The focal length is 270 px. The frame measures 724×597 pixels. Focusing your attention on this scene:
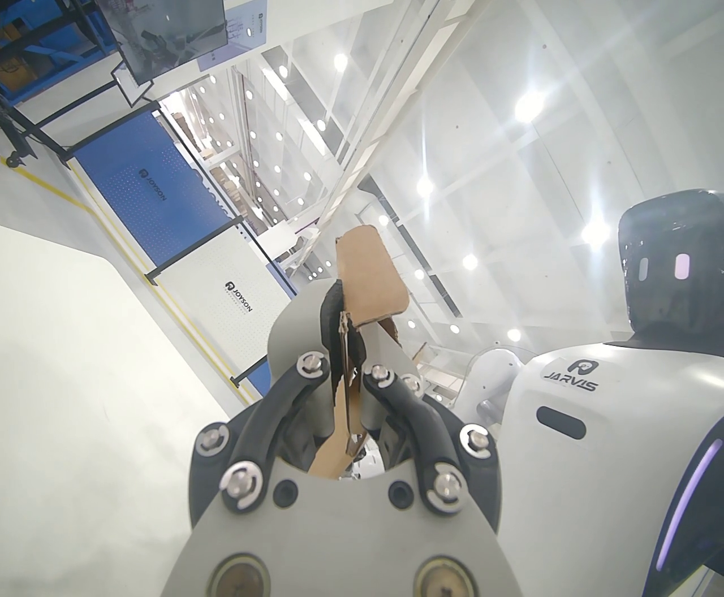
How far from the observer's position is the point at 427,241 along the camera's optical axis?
5461 mm

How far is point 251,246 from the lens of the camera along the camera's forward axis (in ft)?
10.04

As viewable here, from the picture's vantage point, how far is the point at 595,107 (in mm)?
2505

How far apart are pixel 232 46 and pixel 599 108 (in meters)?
3.82

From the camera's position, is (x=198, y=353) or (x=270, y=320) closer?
(x=198, y=353)

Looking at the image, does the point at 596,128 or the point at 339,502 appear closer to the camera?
the point at 339,502

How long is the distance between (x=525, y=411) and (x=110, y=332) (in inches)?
26.33

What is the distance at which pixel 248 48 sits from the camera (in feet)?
9.13

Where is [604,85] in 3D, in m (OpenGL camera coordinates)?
(2.515, 2.128, -2.335)

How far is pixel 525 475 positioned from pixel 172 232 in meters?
3.42

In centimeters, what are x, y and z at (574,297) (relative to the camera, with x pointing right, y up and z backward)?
(349.7, 9.1, -399.1)

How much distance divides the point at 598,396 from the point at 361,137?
495.5cm

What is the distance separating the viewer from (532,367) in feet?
1.37

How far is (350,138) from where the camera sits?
478.0cm

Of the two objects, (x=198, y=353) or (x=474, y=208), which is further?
(x=474, y=208)

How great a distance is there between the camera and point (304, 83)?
4.58 m

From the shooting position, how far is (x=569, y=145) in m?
2.90

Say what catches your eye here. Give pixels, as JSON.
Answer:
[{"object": "cardboard", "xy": [370, 279]}]
